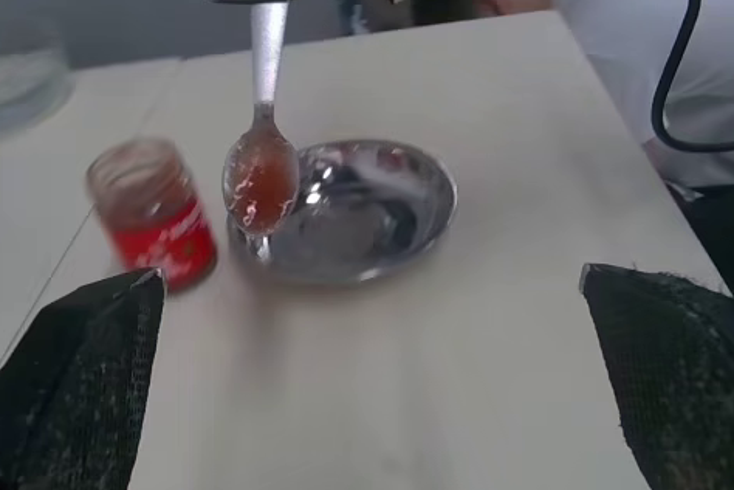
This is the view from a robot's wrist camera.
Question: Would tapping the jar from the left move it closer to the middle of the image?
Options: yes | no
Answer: yes

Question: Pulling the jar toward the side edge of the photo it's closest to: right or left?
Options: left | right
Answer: left

